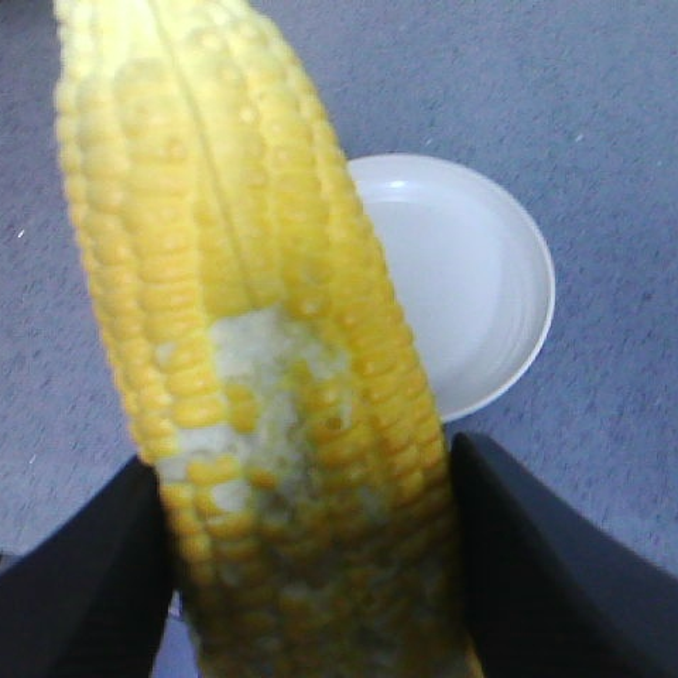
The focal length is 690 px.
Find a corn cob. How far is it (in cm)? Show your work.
Pixel: (246, 325)
Opposite edges: (116, 384), (396, 300)
Apparent span = √((396 − 116)² + (384 − 300)²) = 292 px
True span ≈ 4.3 cm
Distance from the camera = focal length × true span / apparent span = 690 × 4.3 / 292 = 10.2 cm
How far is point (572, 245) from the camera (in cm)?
47.1
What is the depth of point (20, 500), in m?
0.41
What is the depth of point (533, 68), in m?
0.56
